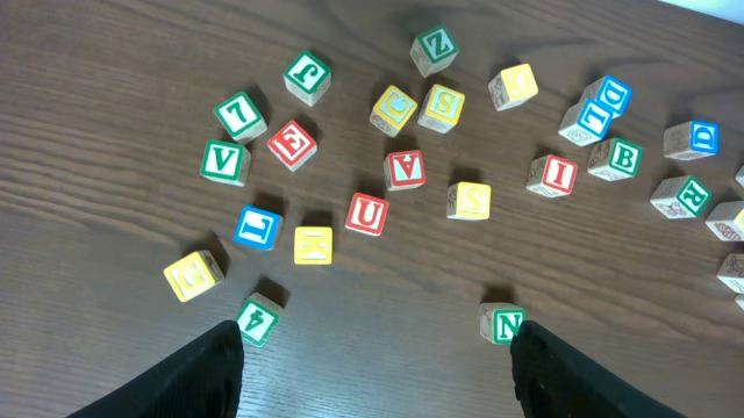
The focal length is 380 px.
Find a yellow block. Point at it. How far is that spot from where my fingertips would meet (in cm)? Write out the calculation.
Where the fingertips would meet: at (371, 343), depth ≈ 9.5 cm
Yellow block: at (314, 237), depth ≈ 30.9 cm
Forward = object depth - fingertip depth = 30.9 - 9.5 = 21.4 cm
Right of the fingertips ≈ -4.8 cm
Down from the fingertips ≈ -1.1 cm
Distance = √(forward² + right² + down²) = √(21.4² + (-4.8)² + (-1.1)²) = 22.0 cm
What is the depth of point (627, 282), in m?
0.373
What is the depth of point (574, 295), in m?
0.365
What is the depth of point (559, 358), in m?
0.073
